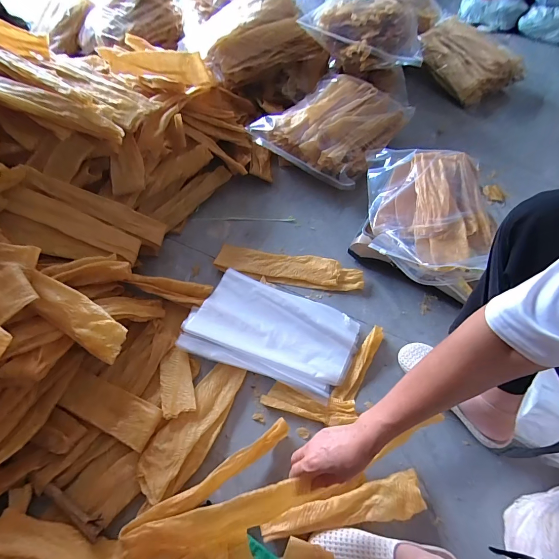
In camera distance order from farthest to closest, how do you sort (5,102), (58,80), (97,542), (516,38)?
(516,38), (58,80), (5,102), (97,542)

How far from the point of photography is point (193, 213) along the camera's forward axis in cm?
93.9

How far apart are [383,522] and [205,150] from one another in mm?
927

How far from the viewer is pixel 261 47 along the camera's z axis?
106.1 cm

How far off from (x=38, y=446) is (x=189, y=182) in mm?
684

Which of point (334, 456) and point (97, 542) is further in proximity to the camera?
point (97, 542)

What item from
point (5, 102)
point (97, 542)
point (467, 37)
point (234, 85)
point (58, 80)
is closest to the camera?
point (97, 542)

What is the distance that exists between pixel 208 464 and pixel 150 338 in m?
0.282

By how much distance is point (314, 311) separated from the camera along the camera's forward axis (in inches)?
29.16

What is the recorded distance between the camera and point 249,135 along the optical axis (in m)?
0.987

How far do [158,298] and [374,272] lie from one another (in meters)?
0.538

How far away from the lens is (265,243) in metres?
0.878

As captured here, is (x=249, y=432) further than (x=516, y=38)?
No

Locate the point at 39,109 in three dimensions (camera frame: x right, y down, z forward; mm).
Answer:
(-497, -353, 665)

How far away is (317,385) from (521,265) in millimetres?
421

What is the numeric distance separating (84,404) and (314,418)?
0.444 metres

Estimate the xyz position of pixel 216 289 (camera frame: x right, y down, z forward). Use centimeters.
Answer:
(-14.8, 2.4, 75.2)

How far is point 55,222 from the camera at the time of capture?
70.1cm

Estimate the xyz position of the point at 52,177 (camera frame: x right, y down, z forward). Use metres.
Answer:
(-0.513, -0.231, 0.727)

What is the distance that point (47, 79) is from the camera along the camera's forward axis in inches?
27.67

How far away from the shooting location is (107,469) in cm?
55.6

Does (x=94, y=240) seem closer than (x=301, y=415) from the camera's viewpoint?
No

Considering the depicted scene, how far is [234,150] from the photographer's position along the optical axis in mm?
982
